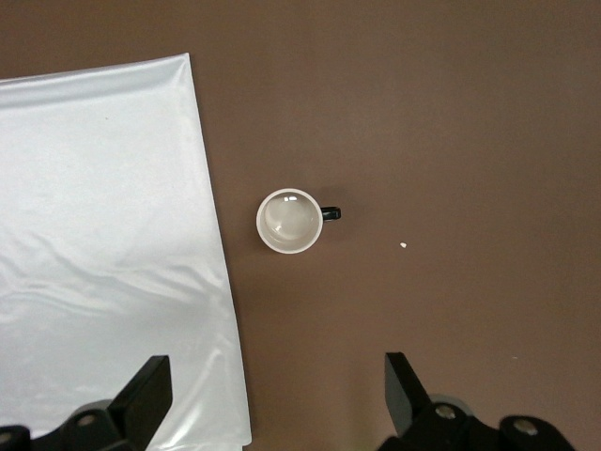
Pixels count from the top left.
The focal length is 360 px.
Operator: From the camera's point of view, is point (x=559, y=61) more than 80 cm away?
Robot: No
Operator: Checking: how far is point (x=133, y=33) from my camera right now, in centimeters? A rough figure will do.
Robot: 56 cm.
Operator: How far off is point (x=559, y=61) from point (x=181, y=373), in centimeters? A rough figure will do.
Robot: Just about 82 cm.
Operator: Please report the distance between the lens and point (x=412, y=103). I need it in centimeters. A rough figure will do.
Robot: The camera is 58 cm from point (x=412, y=103).
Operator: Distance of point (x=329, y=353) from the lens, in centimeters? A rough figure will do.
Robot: 64 cm.
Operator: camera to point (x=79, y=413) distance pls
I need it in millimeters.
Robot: It's about 105 mm away.
